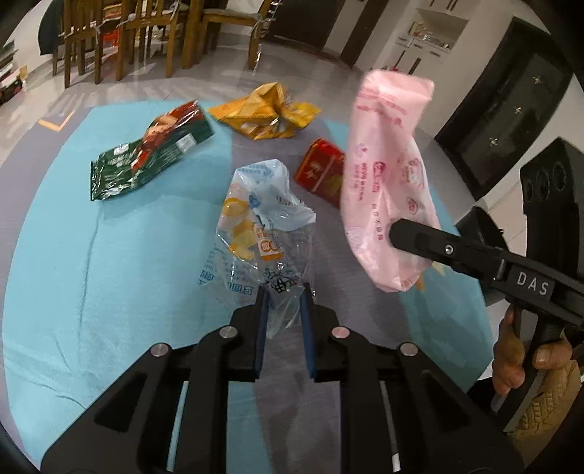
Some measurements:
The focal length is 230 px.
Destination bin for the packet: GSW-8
### Would you say the green snack bag at [145, 153] or the red box at [319, 171] is farther from the camera? Answer in a sentence.
The red box sits farther back.

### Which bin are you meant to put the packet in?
The packet should go in bin GSW-8.

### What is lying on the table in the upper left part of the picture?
A dark green and red wrapper

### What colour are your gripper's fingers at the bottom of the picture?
My gripper's fingers are black.

### Not the pixel distance, the real one: how far is the point at [471, 218] from the point at [281, 410]? A rough figure will do. Tell me briefly.
Estimated: 47 cm.

### Tell me: the point at [281, 410] or the crumpled yellow bag at [264, 116], which is nearer the camera? Answer in a sentence.
That would be the point at [281, 410].

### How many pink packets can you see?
There is one pink packet.

### How far away does the pink bag at [386, 182] sit from the point where this was shot? A rough figure will do. Answer in a sentence.
The camera is 12 cm from the pink bag at [386, 182].

